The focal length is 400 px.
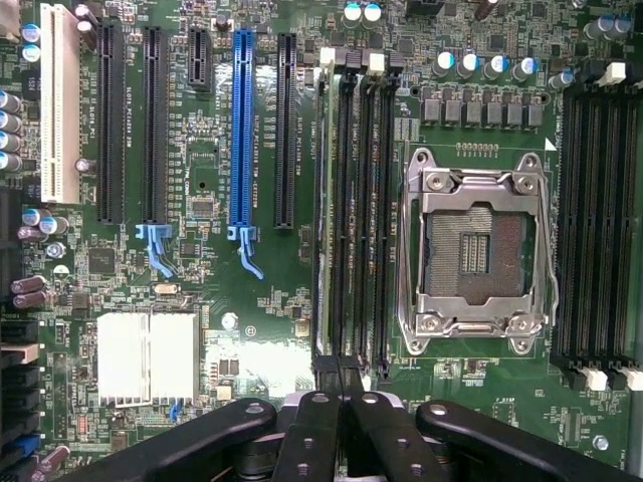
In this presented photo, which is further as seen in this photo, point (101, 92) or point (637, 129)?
point (637, 129)

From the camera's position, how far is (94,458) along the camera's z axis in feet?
0.637

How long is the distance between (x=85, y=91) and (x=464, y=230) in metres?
0.194

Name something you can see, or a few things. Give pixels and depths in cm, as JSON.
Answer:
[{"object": "socket", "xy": [475, 251], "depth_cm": 19.7}]

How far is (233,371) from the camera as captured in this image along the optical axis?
0.195 meters

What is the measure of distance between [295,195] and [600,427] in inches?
7.99

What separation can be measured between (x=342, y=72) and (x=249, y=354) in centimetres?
14.4

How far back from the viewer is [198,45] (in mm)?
180

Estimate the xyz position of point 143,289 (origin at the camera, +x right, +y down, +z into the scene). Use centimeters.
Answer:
(-8.6, 2.1, 19.1)

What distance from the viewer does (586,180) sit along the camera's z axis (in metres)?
0.197

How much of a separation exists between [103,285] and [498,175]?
0.658 feet

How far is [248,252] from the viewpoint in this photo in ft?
0.597

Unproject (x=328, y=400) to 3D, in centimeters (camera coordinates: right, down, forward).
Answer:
(0.2, 4.2, 10.7)

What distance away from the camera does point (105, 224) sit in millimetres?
188

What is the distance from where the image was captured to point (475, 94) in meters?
0.196

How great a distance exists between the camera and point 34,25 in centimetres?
17.6
